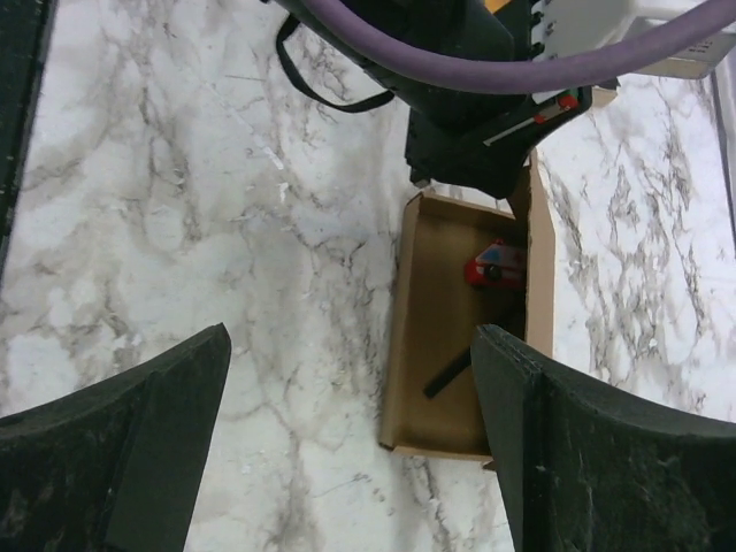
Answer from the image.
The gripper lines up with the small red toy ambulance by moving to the right.
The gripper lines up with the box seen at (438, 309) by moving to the right.
